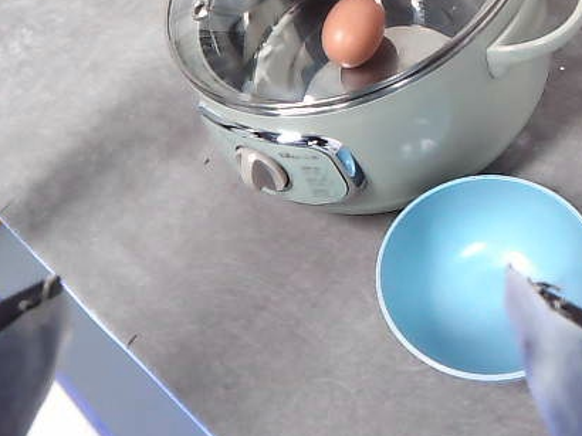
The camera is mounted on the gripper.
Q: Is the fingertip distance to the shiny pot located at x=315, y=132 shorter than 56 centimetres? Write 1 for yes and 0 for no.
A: 1
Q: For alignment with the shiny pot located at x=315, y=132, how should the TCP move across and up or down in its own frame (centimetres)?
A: Aligning the claw with the shiny pot located at x=315, y=132 in the gripper frame takes 1.3 centimetres right and 4.1 centimetres down.
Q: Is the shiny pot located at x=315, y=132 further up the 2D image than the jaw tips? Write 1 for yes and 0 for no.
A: 1.
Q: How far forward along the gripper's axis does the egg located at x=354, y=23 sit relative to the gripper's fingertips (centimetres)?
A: Only counting the approach direction, the egg located at x=354, y=23 is forward of the fingertip plane by 34.1 centimetres.
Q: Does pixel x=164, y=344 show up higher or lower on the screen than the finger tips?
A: Pixel x=164, y=344 is lower in the image.
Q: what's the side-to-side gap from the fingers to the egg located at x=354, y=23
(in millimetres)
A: To line the gripper up with the egg located at x=354, y=23, it needs to move 43 millimetres right.
